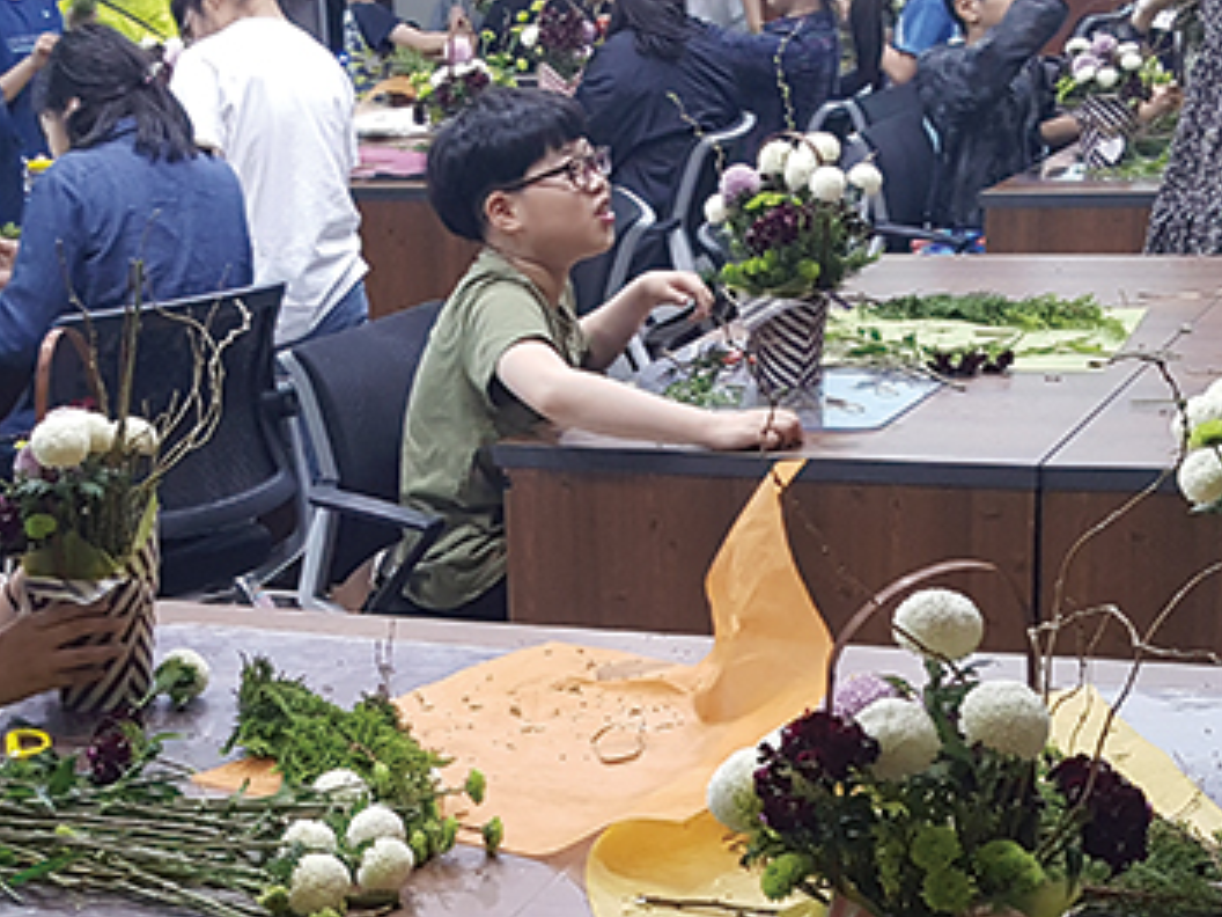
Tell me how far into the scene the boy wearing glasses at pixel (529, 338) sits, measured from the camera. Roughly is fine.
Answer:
Around 3.9 m.
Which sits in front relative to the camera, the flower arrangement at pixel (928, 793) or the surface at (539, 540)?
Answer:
Looks like the flower arrangement at pixel (928, 793).
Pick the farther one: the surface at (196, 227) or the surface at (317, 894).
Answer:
The more distant is the surface at (196, 227).
